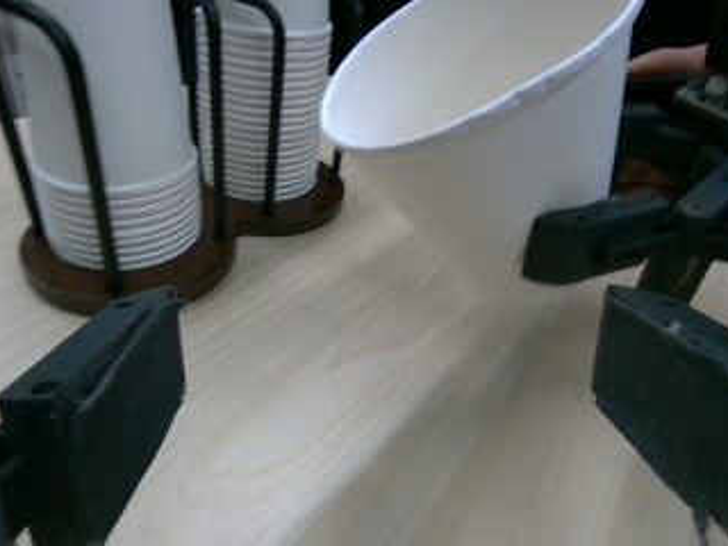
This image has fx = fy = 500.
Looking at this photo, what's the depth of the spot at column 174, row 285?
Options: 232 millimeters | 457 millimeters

232 millimeters

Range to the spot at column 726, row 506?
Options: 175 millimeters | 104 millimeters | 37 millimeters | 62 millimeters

62 millimeters

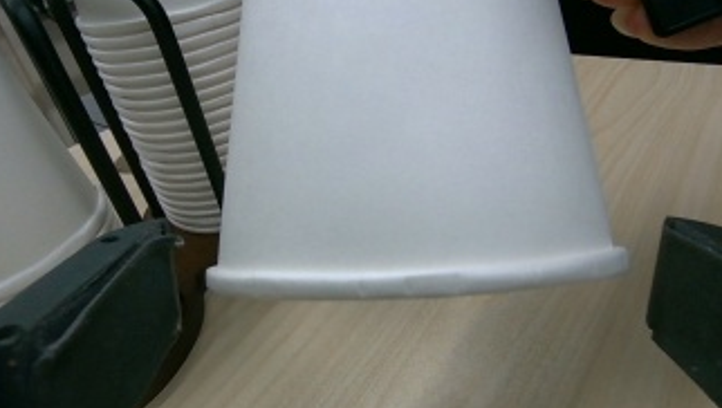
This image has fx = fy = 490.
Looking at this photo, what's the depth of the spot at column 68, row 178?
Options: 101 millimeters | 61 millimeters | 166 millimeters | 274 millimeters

166 millimeters

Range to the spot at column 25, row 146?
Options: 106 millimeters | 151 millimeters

151 millimeters

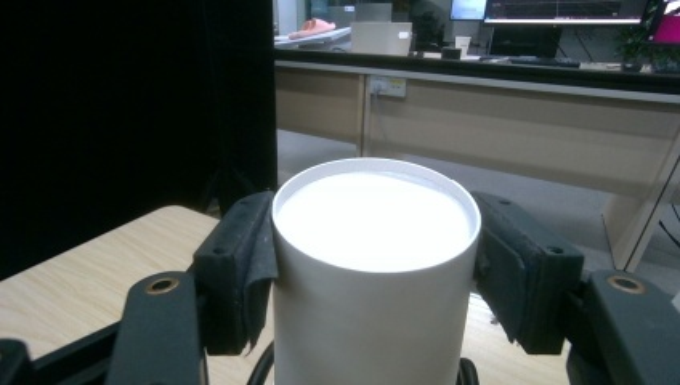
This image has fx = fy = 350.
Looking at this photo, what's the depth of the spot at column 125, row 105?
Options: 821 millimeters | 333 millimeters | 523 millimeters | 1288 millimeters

1288 millimeters

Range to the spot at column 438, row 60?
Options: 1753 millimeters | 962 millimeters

962 millimeters

